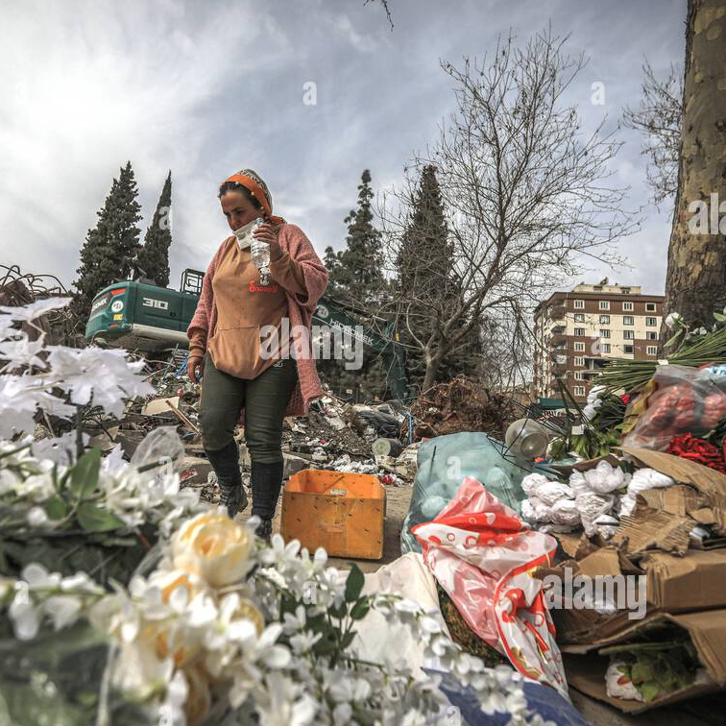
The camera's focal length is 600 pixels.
From the clear plastic wrap at (684, 406), how far is the plastic bag at (495, 578), in mm? No need to be exact. Say it as you would aloud.

six hundred nineteen millimetres

width of the plastic bag at (495, 578), in mm? No need to be exact. Say it as you would aloud.

two hundred seventy-six millimetres

I need to know which is nearer the camera, the flattened cardboard at (703, 581) or the clear plastic wrap at (684, 406).

the flattened cardboard

